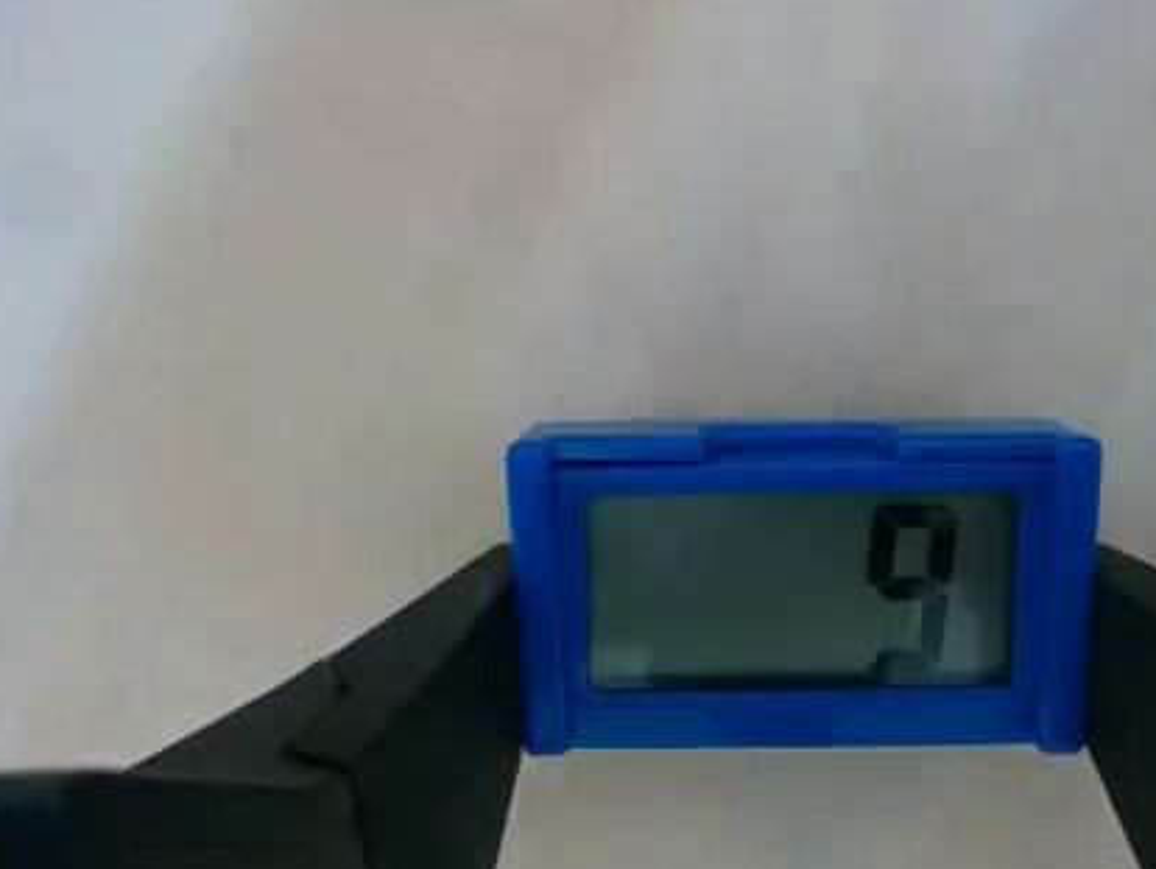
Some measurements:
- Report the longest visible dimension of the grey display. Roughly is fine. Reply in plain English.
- Approximately 5cm.
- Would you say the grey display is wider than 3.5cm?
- no
